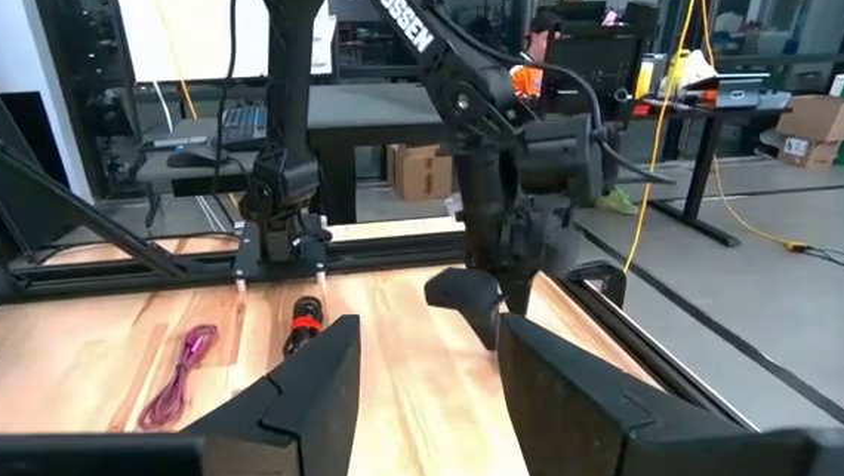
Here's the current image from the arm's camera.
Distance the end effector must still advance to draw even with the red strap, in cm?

Roughly 35.9 cm

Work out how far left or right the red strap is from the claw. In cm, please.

10.0 cm to the left

